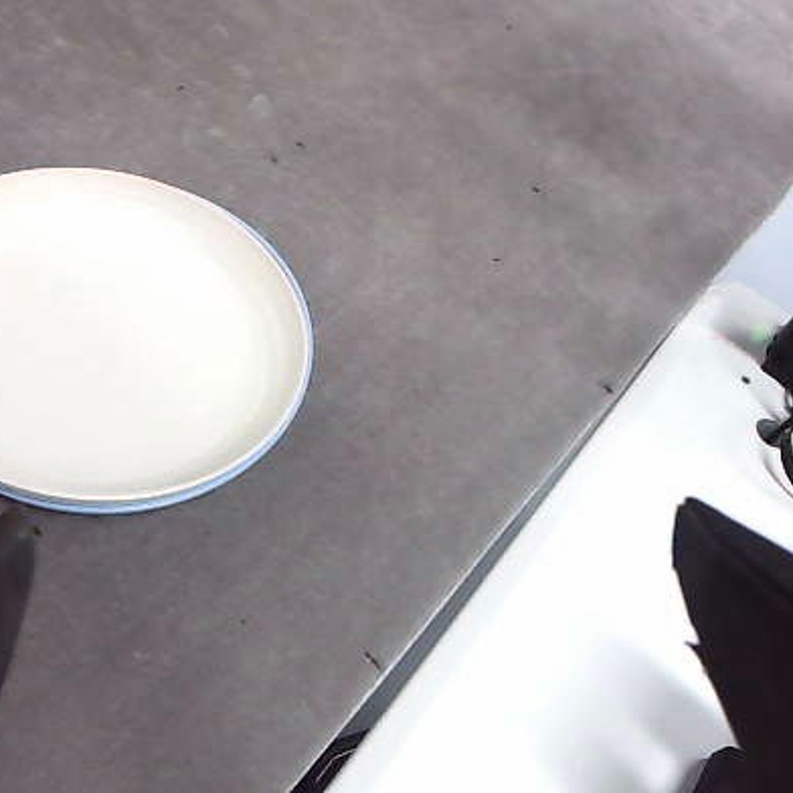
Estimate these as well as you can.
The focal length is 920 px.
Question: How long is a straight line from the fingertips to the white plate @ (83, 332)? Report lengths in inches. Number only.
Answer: 14.7

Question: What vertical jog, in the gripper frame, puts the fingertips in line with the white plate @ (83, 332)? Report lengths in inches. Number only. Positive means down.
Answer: 4.1

